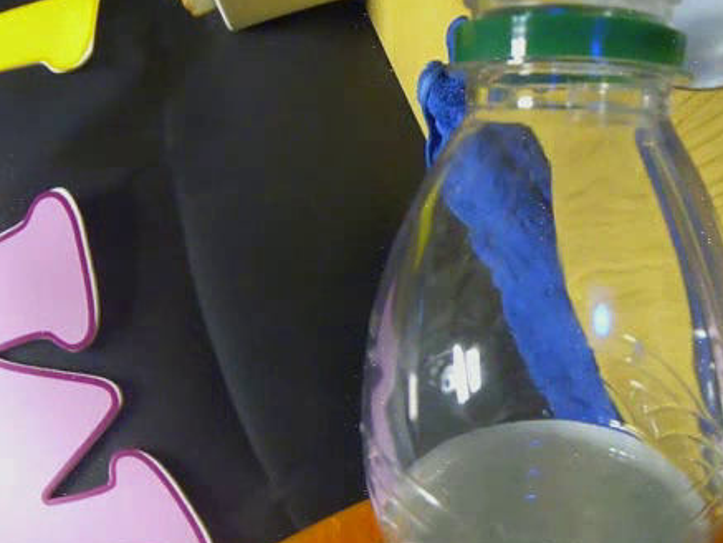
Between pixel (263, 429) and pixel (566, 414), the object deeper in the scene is pixel (263, 429).
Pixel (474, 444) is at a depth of 67 mm.
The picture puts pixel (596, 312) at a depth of 59 mm.
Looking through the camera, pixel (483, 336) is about 64 mm away.
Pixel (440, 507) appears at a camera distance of 70 mm.
